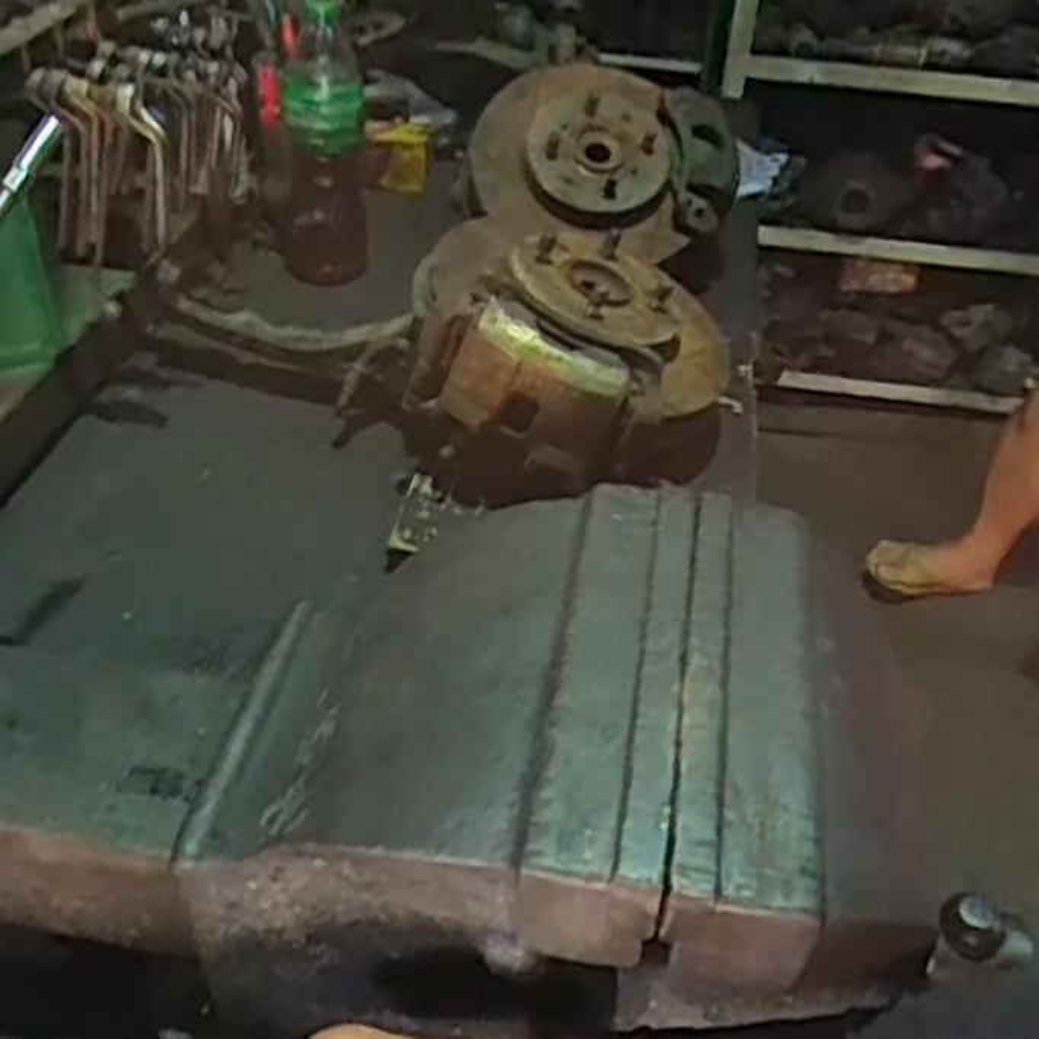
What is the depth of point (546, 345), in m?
0.790
